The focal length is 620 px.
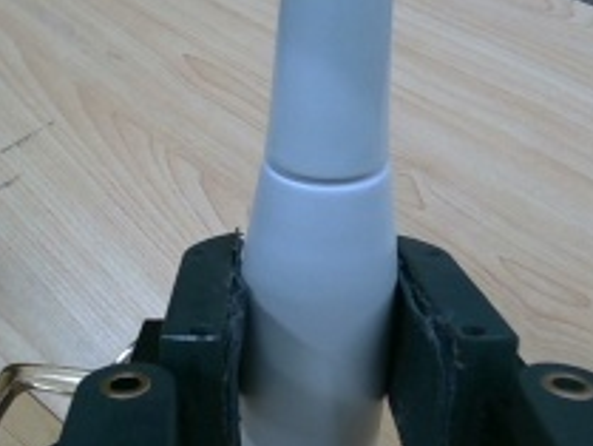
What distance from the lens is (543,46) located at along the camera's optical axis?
0.34 m

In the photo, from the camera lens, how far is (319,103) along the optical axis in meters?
0.08

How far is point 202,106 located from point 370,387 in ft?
0.77

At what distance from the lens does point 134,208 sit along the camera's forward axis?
26.5 centimetres

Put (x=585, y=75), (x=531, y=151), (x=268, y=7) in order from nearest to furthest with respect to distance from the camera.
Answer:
(x=531, y=151), (x=585, y=75), (x=268, y=7)

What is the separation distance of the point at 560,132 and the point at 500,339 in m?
0.25

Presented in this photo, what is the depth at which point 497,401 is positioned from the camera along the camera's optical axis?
0.07 m

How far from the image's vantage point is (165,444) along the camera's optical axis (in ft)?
0.19

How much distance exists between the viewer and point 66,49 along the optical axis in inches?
13.20

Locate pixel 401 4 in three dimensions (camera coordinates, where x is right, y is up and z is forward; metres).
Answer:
(0.059, 0.124, 0.360)

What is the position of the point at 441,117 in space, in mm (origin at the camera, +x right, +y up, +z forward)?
(69, 50, 302)

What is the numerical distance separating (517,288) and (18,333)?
0.19 metres

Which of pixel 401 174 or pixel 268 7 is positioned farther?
pixel 268 7

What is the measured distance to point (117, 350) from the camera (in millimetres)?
224

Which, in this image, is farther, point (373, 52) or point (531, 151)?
point (531, 151)

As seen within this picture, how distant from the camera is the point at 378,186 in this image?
0.272 ft

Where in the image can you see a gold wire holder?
(21,404)
